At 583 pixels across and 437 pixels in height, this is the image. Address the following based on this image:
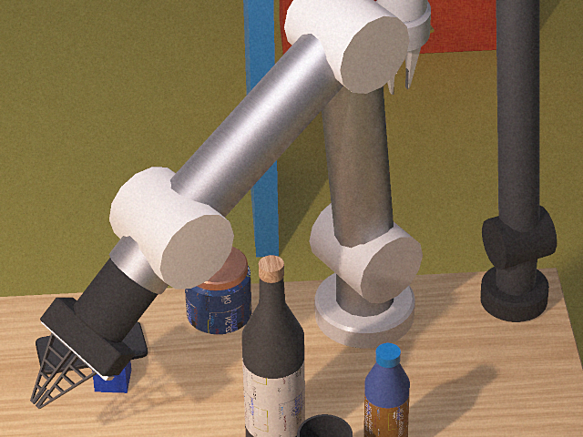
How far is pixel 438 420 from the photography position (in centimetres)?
244.7

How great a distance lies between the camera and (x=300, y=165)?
13.356 feet

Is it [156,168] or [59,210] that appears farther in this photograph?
[59,210]

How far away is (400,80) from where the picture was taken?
14.133 feet

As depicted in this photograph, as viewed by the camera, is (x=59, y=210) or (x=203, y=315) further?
(x=59, y=210)

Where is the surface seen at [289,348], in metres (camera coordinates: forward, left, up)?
(2.275, 0.003, -0.155)

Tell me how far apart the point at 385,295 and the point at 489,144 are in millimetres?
1660

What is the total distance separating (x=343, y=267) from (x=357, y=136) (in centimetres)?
22.0

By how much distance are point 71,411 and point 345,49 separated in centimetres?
62.2

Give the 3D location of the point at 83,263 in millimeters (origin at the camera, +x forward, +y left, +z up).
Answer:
(3831, 419, -91)

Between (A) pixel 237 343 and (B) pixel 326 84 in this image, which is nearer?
(B) pixel 326 84

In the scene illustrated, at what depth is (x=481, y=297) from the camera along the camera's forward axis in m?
2.608

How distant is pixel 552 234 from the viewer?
252.4 cm

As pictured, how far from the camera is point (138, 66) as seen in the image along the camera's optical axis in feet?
14.319

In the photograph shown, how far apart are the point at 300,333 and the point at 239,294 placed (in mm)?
263

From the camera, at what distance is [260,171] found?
7.380 ft

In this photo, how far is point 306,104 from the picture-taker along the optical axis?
2.242 m

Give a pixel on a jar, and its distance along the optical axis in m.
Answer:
(222, 298), 2.527 m
